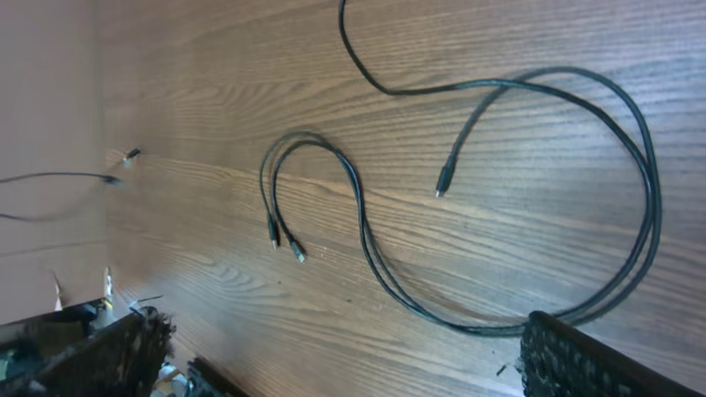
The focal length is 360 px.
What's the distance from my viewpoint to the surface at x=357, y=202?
Around 0.409 meters
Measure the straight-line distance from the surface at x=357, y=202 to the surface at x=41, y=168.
Around 0.776 meters
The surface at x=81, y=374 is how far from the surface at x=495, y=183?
Around 0.315 meters
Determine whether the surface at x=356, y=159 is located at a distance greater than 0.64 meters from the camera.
No
